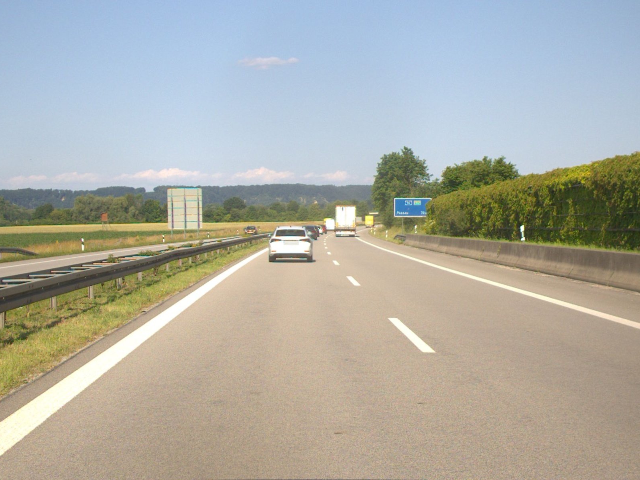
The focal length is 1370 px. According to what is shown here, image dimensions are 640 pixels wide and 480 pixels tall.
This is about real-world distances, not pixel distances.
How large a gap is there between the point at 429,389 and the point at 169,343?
558 centimetres

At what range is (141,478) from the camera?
850 cm

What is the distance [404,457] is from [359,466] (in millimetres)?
453

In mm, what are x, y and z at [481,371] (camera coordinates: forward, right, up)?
(14561, 1716, -1386)

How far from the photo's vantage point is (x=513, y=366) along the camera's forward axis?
15035 mm

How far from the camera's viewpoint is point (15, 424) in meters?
10.6

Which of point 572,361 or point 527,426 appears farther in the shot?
point 572,361

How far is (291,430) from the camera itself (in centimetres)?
1046

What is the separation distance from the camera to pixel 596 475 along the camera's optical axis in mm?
8540

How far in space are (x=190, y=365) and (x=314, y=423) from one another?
444 centimetres

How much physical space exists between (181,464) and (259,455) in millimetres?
603

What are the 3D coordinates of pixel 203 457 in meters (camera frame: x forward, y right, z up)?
(9.20, -0.78, -1.45)

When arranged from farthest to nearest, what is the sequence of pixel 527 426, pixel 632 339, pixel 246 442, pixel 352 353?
pixel 632 339
pixel 352 353
pixel 527 426
pixel 246 442

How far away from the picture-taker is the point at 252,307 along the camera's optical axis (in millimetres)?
24829

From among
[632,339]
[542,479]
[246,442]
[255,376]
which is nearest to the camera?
[542,479]

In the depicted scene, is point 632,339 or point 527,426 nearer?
point 527,426

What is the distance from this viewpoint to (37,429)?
1038 cm

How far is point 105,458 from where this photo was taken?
913cm

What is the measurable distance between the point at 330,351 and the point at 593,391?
4517 millimetres

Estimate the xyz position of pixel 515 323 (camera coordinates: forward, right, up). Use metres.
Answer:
(21.23, 3.01, -1.28)

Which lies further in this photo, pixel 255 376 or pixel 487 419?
pixel 255 376

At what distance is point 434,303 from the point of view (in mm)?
26004

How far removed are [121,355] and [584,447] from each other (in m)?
7.54
